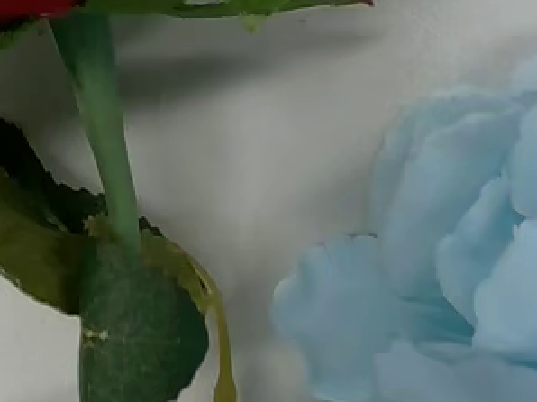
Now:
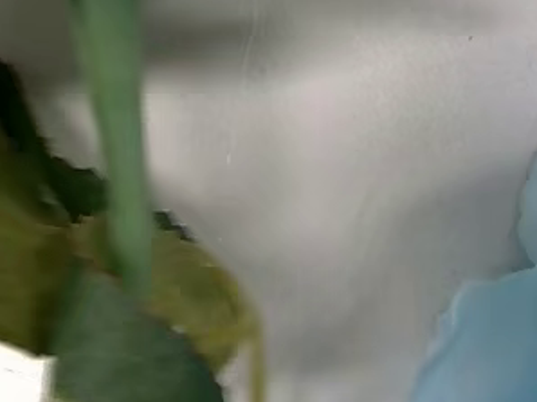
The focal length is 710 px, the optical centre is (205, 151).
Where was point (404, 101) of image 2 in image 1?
[279, 118]
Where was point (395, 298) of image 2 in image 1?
[283, 264]
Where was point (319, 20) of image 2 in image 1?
[215, 61]
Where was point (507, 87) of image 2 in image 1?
[352, 106]
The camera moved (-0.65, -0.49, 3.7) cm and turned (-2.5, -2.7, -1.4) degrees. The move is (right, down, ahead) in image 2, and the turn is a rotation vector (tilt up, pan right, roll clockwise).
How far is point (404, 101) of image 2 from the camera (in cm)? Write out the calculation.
Match in image 1: (279, 118)
Lens distortion: small
Corrected for the turn = (279, 118) rotated by (2.5, 2.7, 1.4) degrees = (314, 89)
Shift in x = 314 - 404 = -90 px
Pixels from centre = 314 - 205 = 109 px
Depth = (focal length * move right - pixels from centre * move ahead) / shift = (710 * (-0.65) - 109 * 3.7) / (-90) = (-461.5 - 403.3) / (-90) = -864.8 / (-90) = 9.6 cm
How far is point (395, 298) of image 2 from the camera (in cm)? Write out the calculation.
Match in image 1: (283, 264)
Lens distortion: small
Corrected for the turn = (283, 264) rotated by (2.5, 2.7, 1.4) degrees = (314, 235)
Shift in x = 314 - 395 = -81 px
Pixels from centre = 314 - 205 = 109 px
Depth = (focal length * move right - pixels from centre * move ahead) / shift = (710 * (-0.65) - 109 * 3.7) / (-81) = (-461.5 - 403.3) / (-81) = -864.8 / (-81) = 10.7 cm
